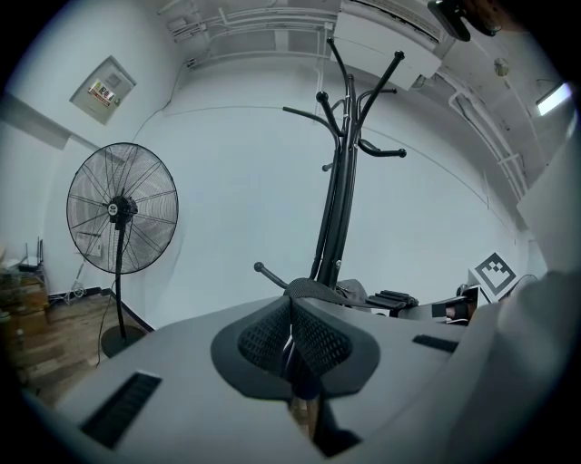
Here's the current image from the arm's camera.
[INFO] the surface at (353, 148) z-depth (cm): 26
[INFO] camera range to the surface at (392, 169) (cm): 92
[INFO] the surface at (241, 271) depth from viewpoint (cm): 84
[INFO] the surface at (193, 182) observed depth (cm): 92
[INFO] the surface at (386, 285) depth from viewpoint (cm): 80
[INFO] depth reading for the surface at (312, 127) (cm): 96
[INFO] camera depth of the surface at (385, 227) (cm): 86
